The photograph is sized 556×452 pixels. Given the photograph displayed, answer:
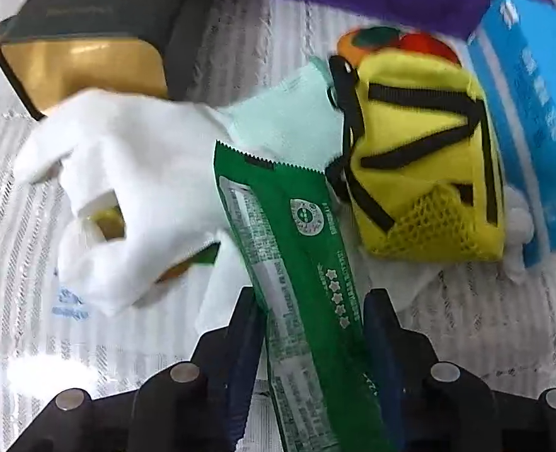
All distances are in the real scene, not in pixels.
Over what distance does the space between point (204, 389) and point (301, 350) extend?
0.045m

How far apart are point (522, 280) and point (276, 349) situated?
0.130 meters

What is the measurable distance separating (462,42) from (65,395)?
0.920 ft

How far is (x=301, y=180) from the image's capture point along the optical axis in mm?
143

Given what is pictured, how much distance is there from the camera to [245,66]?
0.630ft

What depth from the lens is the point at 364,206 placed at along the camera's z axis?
152 millimetres

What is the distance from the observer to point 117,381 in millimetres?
133

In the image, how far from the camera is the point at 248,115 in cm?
17.6

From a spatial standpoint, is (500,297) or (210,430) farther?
(500,297)

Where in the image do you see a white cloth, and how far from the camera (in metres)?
(131,167), 0.131 metres

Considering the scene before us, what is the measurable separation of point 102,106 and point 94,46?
2.4 centimetres

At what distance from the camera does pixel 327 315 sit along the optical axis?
12.4 cm

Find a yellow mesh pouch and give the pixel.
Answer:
(421, 154)

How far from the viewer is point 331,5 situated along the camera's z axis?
214 millimetres

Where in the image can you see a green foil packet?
[301,306]

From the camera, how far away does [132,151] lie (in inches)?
5.26

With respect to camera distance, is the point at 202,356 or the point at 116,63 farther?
the point at 116,63

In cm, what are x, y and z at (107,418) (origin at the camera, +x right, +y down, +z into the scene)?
(-3.7, 4.1, 7.0)

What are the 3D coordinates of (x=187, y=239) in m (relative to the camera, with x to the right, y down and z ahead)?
(-0.032, 0.005, 0.133)

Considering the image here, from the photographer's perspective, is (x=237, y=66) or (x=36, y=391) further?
(x=237, y=66)
